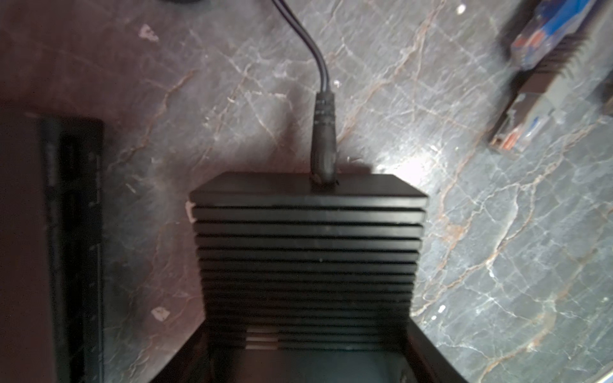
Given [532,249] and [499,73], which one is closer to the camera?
[499,73]

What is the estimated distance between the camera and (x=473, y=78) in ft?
0.290

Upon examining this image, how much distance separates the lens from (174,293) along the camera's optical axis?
95 mm

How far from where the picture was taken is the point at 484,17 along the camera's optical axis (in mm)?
84

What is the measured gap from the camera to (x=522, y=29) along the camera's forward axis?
86 mm

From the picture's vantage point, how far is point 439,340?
0.118 meters

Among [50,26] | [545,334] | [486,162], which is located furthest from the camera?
[545,334]

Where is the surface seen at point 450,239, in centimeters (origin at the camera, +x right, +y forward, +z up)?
(7.1, 10.4, -2.2)

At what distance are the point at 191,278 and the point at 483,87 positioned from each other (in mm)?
145

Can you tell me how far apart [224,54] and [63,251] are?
0.257 feet

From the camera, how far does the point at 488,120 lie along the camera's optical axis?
0.093m

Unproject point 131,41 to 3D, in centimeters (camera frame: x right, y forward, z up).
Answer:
(-5.8, 7.3, 4.7)

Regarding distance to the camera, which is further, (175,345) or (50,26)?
(175,345)

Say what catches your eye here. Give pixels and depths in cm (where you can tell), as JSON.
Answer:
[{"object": "plug", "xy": [323, 142], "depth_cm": 6.8}, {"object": "switch", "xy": [308, 252]}]

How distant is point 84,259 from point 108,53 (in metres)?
0.068

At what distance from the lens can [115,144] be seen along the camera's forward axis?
0.261ft

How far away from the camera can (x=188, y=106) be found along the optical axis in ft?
0.260

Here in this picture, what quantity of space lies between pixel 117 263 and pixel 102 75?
6.8 cm
